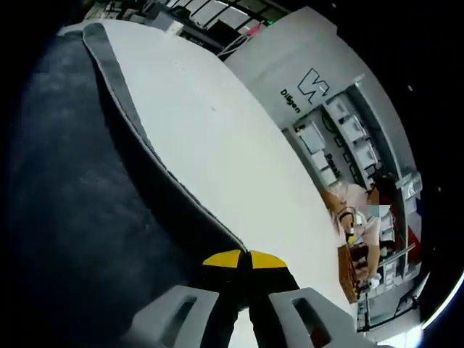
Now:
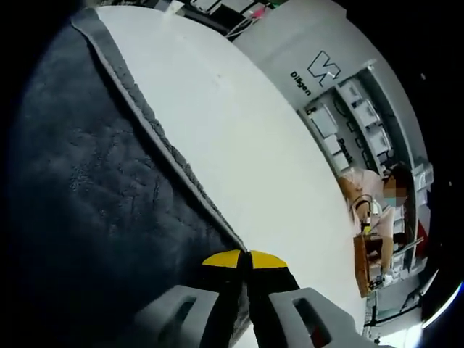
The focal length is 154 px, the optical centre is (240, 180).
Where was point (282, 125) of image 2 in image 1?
[265, 149]
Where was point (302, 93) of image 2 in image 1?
[292, 111]
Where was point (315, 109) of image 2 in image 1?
[304, 127]
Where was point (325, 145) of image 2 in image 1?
[312, 161]
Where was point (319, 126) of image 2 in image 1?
[307, 143]
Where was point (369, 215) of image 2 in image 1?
[352, 226]
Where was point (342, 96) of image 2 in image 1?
[329, 113]
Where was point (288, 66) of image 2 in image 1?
[279, 84]
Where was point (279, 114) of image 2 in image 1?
[263, 138]
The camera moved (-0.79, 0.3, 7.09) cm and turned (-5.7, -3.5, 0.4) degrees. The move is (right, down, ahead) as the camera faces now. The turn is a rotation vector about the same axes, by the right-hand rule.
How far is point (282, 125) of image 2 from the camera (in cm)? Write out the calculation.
Match in image 1: (265, 149)
Lens distortion: small
With the camera's turn undone = (265, 149) rotated by (5.7, 3.5, -0.4) degrees = (275, 132)
Parallax in x = 275 - 282 = -7 px, too small to triangulate
Depth by eye ≈ 38.6 cm
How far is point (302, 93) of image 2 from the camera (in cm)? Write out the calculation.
Match in image 1: (292, 111)
Lens distortion: too large to triangulate
Depth by eye ≈ 199.7 cm
